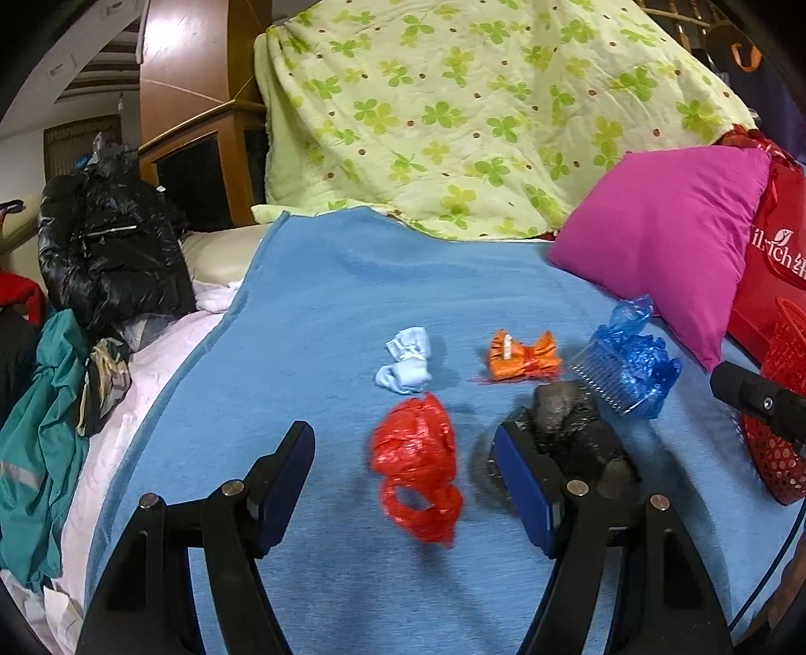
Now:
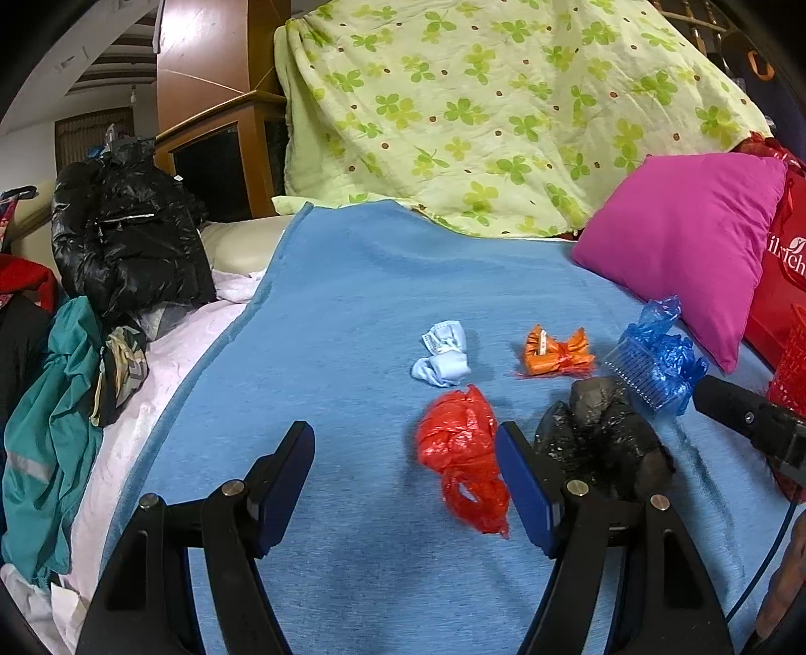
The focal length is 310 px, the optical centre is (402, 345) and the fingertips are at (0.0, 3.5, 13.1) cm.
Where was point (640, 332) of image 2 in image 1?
[609, 333]
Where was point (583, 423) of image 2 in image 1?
[544, 429]
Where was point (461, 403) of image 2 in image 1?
[416, 411]
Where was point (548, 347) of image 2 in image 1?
[513, 351]
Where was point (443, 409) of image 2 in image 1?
[395, 417]
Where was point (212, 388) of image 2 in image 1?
[188, 398]
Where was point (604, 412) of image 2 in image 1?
[566, 418]
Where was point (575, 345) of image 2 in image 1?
[542, 349]
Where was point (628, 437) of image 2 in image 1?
[590, 443]
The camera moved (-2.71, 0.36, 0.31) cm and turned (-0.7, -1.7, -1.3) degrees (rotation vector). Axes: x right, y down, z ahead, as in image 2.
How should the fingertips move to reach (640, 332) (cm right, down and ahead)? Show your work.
Match in image 1: (609, 333)
Lens distortion: too large to triangulate
Depth by eye ~ 22.9 cm
Right of the camera ~ 22.5 cm
Down from the camera ~ -1.3 cm
Offset = (right, down, depth) - fingertips = (22.5, -1.3, 22.9) - (0.0, 3.5, 13.1) = (22.5, -4.8, 9.8) cm
Between the fingers? no
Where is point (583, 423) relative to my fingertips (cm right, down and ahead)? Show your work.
Match in image 1: (544, 429)
Lens distortion: too large to triangulate
Depth by eye ~ 19.6 cm
Right of the camera ~ 13.4 cm
Down from the camera ~ 5.7 cm
Offset = (right, down, depth) - fingertips = (13.4, 5.7, 19.6) - (0.0, 3.5, 13.1) = (13.4, 2.2, 6.5) cm
Between the fingers? no
